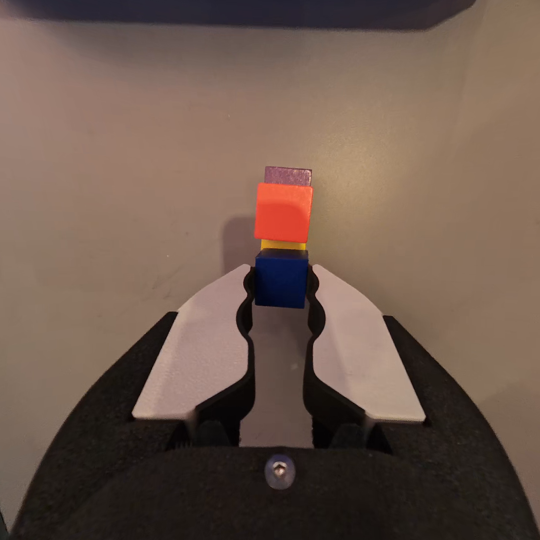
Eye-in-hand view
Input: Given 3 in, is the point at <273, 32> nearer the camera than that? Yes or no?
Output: No
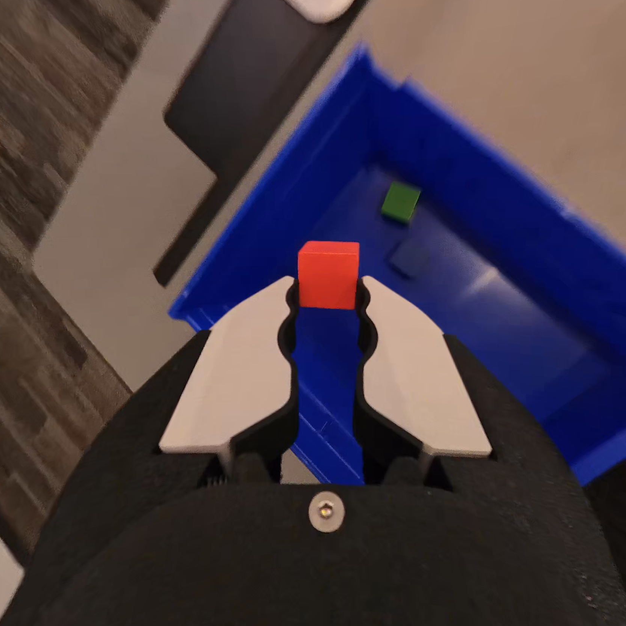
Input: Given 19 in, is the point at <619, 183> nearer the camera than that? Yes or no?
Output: Yes
